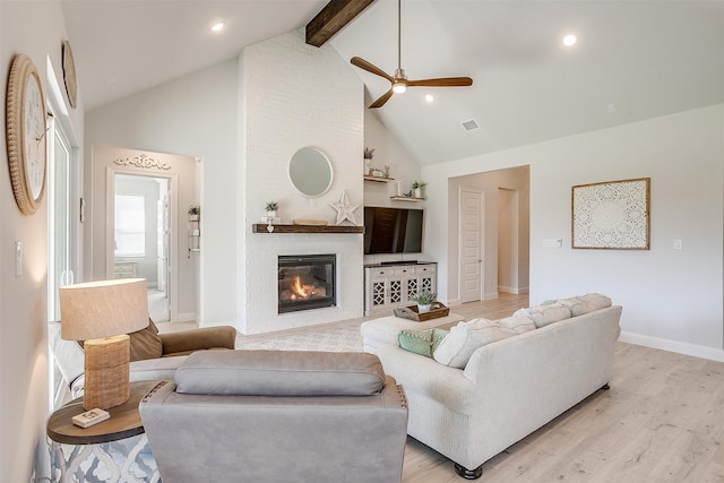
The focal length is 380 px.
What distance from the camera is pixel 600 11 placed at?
11.9 ft

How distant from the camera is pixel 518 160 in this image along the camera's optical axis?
19.1ft

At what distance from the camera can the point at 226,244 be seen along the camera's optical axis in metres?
5.20

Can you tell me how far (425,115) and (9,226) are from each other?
5.59m

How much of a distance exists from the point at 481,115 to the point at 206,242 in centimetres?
420

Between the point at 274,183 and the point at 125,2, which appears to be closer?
the point at 125,2

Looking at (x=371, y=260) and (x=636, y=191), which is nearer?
(x=636, y=191)

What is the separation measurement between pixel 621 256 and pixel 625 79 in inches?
81.0

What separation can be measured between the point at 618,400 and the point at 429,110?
4.44 m

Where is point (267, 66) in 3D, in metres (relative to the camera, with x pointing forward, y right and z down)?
(5.05, -1.24, -2.31)

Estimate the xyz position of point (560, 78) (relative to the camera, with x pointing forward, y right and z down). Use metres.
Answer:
(4.49, 2.33, -1.91)

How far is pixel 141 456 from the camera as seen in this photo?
149cm

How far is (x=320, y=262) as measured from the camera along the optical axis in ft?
18.4

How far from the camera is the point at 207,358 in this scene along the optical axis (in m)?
1.34

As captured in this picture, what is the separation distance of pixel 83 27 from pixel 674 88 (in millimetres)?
5372

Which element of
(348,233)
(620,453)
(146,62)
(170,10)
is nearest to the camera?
(620,453)

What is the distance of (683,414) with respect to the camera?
281cm

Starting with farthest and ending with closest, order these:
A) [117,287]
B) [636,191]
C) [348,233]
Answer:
1. [348,233]
2. [636,191]
3. [117,287]

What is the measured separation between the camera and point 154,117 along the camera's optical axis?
4680mm

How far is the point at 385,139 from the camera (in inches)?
268

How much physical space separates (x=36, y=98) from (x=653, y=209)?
555 centimetres

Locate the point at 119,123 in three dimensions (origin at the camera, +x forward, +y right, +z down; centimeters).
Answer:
(449, -284, -138)

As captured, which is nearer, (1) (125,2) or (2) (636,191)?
(1) (125,2)
